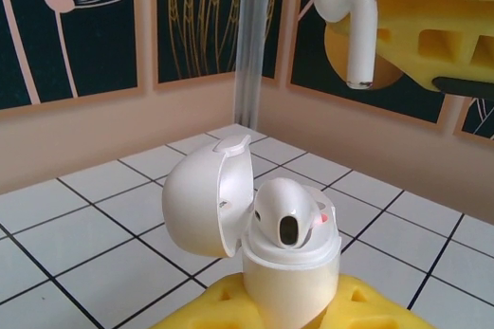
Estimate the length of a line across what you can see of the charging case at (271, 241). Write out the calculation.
True size ≈ 4.2 cm
Endpoints: (191, 154), (328, 304)
Apparent size = √((328 - 191)² + (304 - 154)²) = 203 px
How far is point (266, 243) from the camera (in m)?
0.07
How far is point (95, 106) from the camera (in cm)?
58.3
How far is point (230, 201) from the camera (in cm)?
8.0
